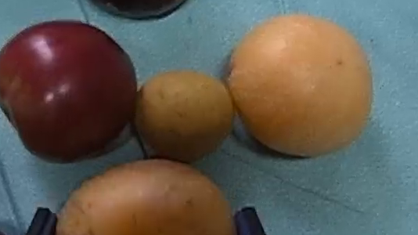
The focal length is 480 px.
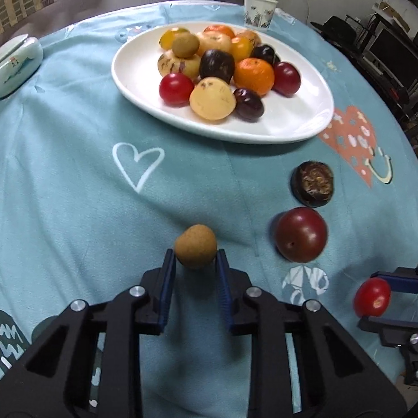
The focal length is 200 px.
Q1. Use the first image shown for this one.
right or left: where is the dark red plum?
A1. left

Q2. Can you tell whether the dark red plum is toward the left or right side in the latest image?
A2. right

